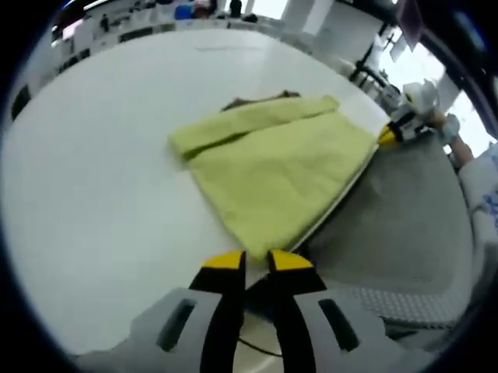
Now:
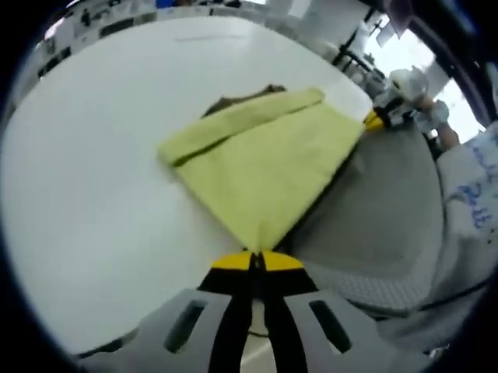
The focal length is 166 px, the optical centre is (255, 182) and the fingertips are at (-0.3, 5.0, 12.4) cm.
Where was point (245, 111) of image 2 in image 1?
[259, 111]
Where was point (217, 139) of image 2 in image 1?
[230, 134]
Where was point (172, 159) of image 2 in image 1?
[183, 149]
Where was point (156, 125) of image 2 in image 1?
[167, 119]
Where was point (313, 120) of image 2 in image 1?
[327, 127]
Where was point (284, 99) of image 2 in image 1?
[298, 103]
